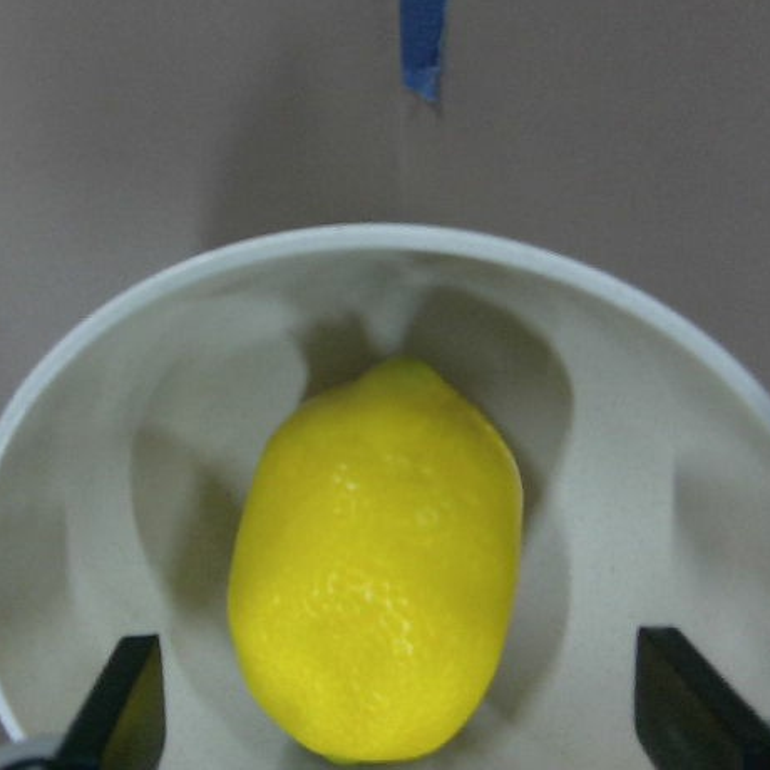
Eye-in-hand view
what is distance of the lemon to the camera
a: 23 cm
b: 38 cm
c: 62 cm
d: 14 cm
d

In the wrist camera image, what side-to-side and up-down translation aligns the tool tip with the bowl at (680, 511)?
a: right by 6 cm and down by 3 cm
b: left by 6 cm and up by 3 cm
c: left by 6 cm and down by 3 cm
d: right by 6 cm and up by 3 cm
d

What's the distance from my viewpoint to the bowl?
a: 11 cm
b: 16 cm
c: 5 cm
d: 7 cm
b

Which vertical way does the arm shift, in its camera's picture, to aim straight at the lemon?
a: down
b: up
b

